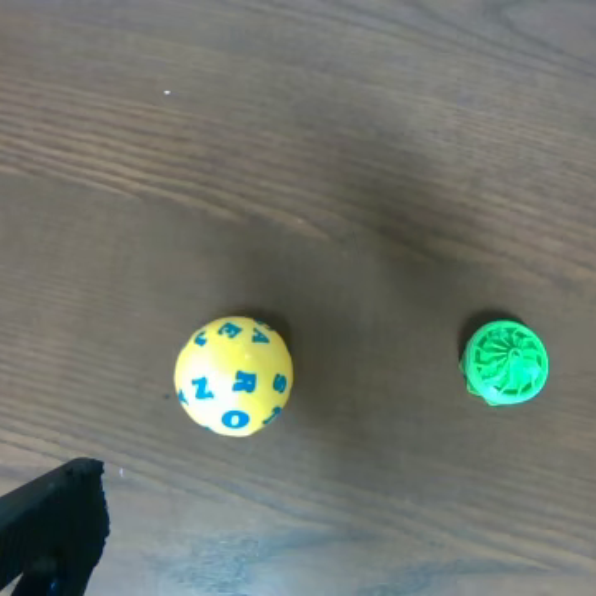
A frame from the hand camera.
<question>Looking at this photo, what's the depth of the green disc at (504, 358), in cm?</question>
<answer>Looking through the camera, the green disc at (504, 358) is about 32.7 cm away.</answer>
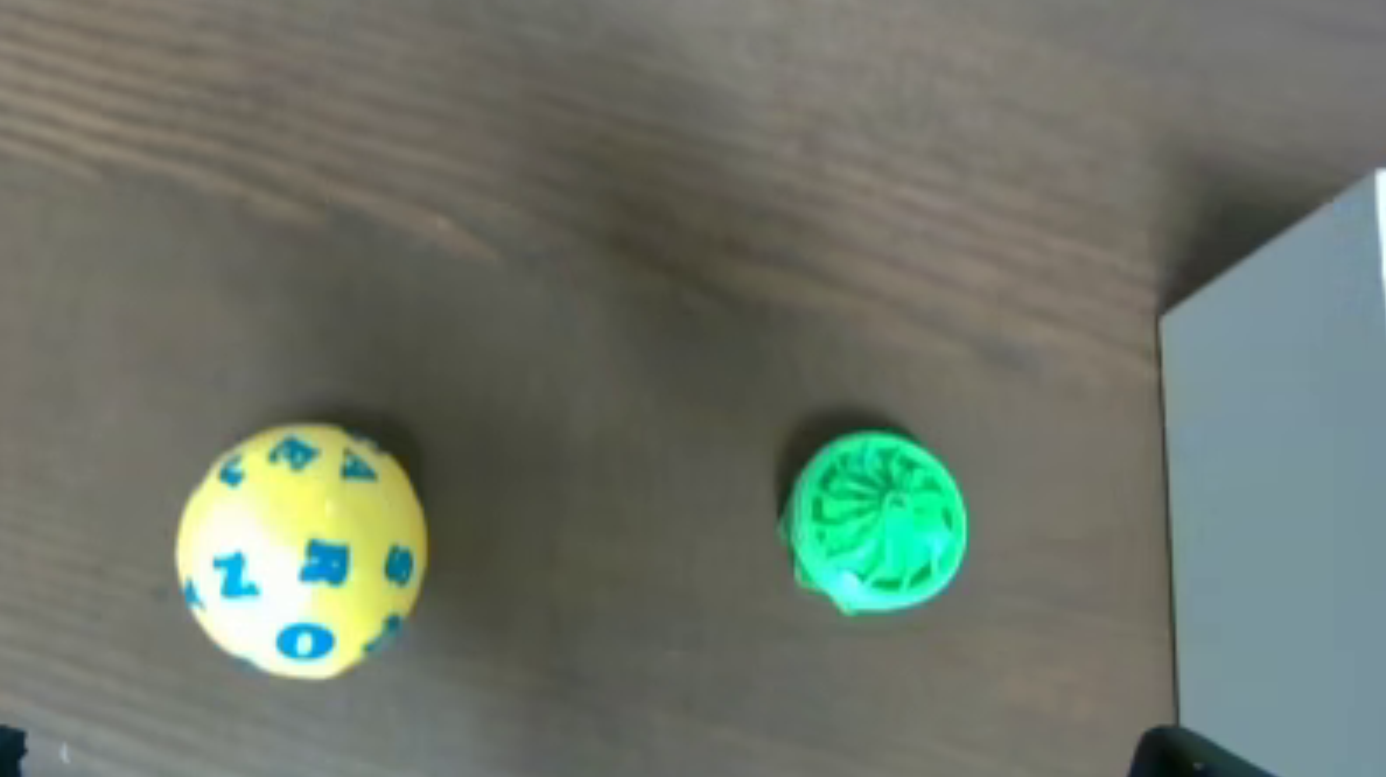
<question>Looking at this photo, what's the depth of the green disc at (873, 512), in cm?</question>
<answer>Looking through the camera, the green disc at (873, 512) is about 32.7 cm away.</answer>
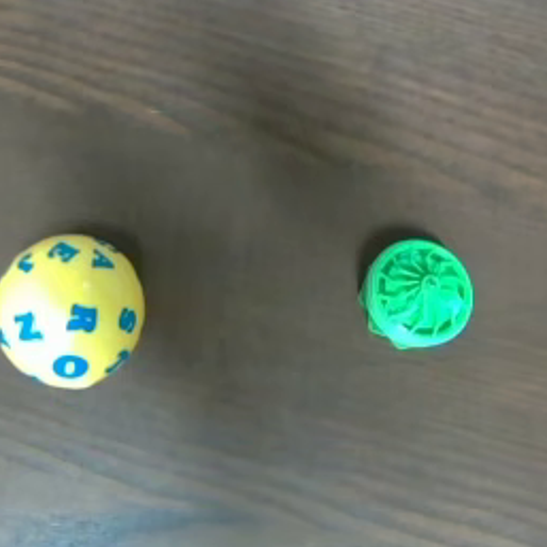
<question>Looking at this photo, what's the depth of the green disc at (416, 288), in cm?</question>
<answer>Looking through the camera, the green disc at (416, 288) is about 32.7 cm away.</answer>
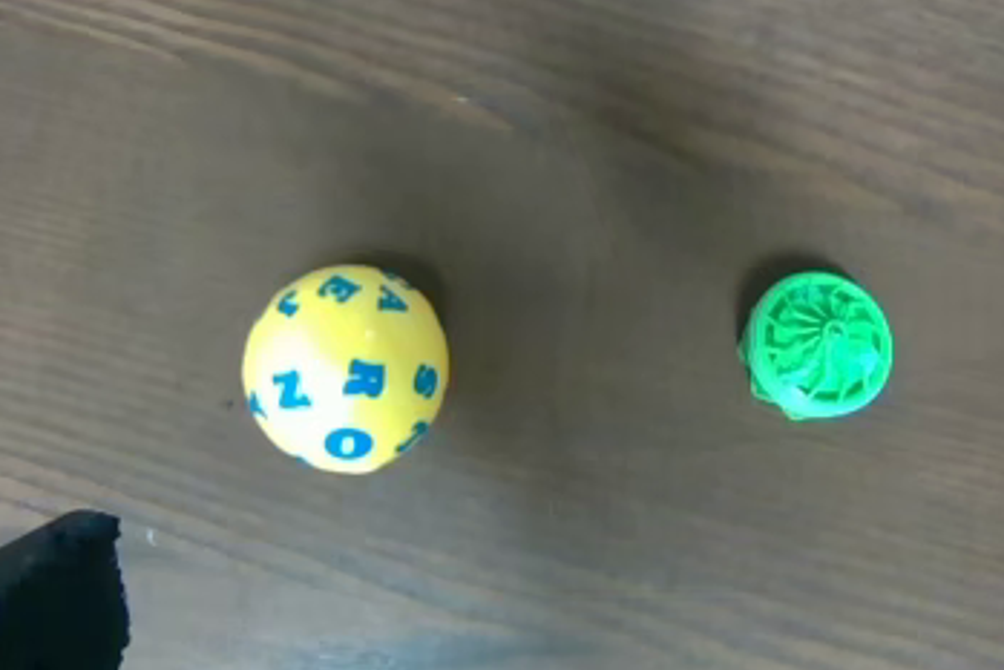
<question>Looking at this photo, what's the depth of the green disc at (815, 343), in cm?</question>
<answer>Looking through the camera, the green disc at (815, 343) is about 32.6 cm away.</answer>
